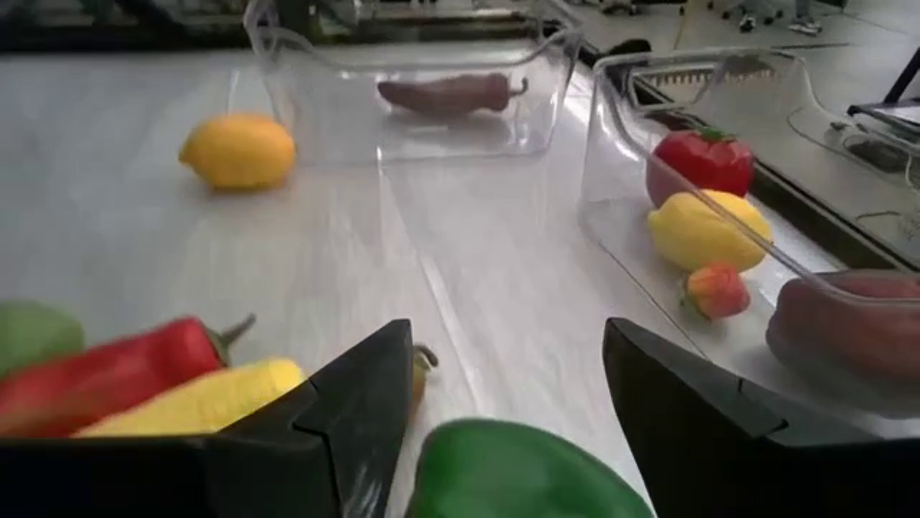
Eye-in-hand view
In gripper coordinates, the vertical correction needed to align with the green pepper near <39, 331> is 54 millimeters down.
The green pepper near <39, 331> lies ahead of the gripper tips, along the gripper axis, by 101 millimeters.
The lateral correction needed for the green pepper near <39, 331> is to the left.
